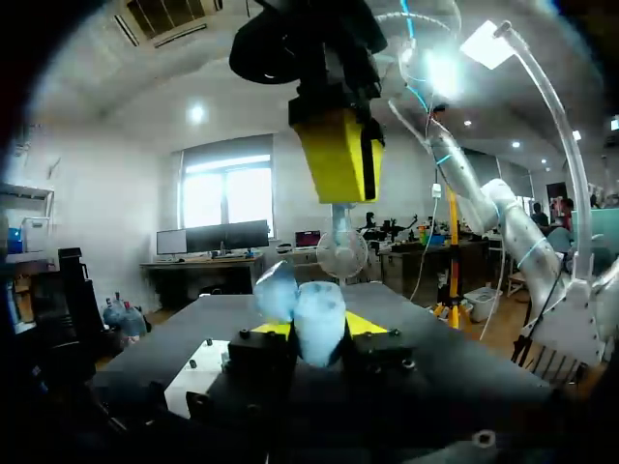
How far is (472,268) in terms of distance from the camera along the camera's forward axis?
5.348 ft

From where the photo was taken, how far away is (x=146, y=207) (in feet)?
6.93

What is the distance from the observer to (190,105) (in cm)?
171.0

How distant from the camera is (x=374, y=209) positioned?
2797mm

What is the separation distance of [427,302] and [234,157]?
3.07 metres

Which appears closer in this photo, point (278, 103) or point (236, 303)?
point (236, 303)

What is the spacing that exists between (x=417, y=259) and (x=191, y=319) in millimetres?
1559

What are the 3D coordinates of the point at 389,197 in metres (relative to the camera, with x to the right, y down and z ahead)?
(1.028, -0.564, 2.805)

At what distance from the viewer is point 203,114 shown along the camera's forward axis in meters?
1.95

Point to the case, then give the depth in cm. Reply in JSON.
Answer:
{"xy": [318, 328], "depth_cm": 9.3}

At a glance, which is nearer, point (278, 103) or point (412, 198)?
point (278, 103)

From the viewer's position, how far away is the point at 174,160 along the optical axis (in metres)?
2.57

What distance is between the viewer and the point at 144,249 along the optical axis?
202.6 centimetres

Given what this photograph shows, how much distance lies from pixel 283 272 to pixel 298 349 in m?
0.04

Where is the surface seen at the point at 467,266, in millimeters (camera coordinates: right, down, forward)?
(1489, 299, 1623)

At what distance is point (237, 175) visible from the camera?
9.152 ft

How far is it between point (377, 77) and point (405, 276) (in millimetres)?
1581

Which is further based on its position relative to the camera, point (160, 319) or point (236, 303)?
point (160, 319)
